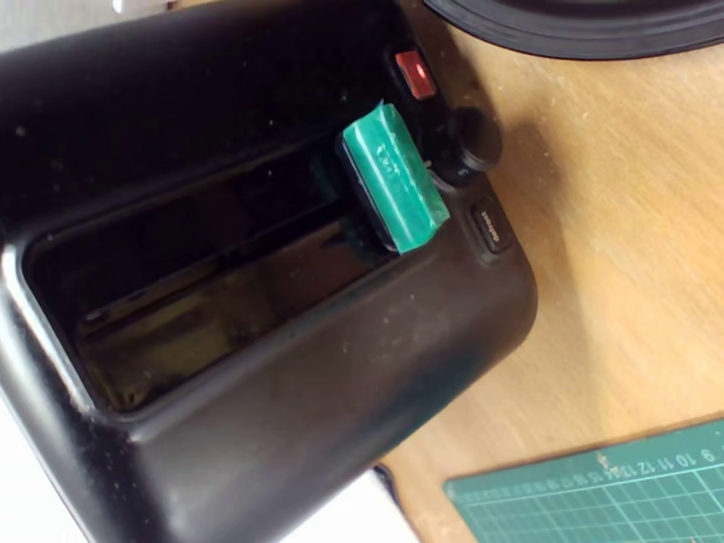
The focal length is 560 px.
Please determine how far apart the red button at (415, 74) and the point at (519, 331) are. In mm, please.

145 millimeters.

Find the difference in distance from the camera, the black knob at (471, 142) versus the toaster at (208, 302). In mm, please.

73 millimeters.

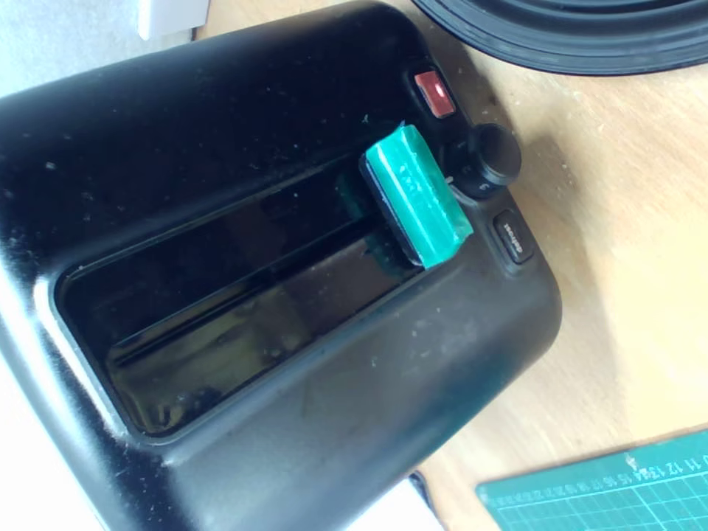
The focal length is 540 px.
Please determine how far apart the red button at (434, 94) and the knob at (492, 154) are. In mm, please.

47 millimeters.

